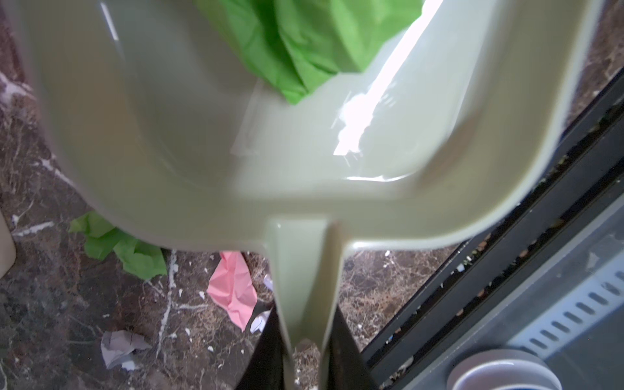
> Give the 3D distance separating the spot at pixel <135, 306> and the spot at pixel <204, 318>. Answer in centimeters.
approximately 7.8 centimetres
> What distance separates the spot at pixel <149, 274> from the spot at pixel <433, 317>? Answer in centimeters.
approximately 26.3 centimetres
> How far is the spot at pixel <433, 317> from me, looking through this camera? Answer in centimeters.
approximately 19.6 centimetres
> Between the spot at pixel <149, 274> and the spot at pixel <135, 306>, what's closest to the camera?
the spot at pixel <149, 274>
